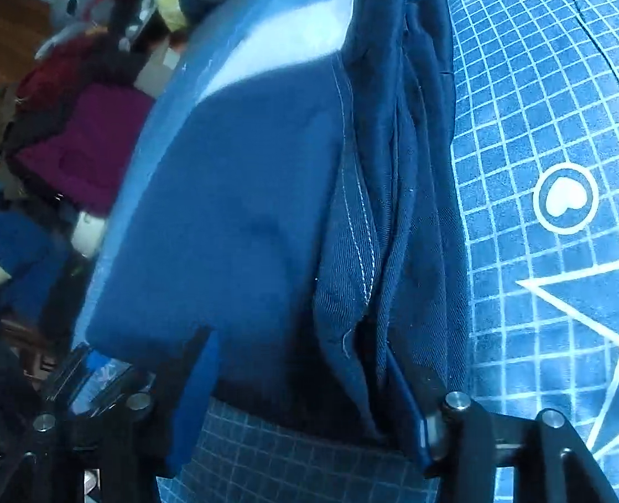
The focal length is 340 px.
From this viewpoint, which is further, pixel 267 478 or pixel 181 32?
pixel 181 32

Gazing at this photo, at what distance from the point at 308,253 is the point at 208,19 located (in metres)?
1.268

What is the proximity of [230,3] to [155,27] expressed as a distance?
1.876ft

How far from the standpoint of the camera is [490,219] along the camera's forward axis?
140 millimetres

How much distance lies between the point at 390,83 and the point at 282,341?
0.141 m

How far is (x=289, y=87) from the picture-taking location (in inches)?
8.22

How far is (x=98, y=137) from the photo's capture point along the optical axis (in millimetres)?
1124

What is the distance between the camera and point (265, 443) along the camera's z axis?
176mm

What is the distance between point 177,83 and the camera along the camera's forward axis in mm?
813

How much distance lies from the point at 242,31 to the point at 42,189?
1038mm

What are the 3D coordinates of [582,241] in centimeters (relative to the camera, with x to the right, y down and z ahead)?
(10.8, -0.4, 10.3)

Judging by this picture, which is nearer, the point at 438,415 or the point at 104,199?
the point at 438,415

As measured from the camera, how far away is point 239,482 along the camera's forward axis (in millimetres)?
175

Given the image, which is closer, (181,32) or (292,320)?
(292,320)

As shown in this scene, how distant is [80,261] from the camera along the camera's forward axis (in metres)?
1.117

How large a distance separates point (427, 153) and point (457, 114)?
0.035 meters

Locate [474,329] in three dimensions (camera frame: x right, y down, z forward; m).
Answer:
(0.071, 0.033, 0.131)

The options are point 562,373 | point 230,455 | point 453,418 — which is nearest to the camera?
point 453,418

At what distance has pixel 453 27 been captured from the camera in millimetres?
187

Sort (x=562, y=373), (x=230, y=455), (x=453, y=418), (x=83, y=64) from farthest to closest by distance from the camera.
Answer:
(x=83, y=64), (x=230, y=455), (x=562, y=373), (x=453, y=418)

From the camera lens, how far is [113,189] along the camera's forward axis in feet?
3.823

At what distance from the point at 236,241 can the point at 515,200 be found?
0.139 metres

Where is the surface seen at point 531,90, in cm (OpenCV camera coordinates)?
(11.1, -7.9, 12.9)
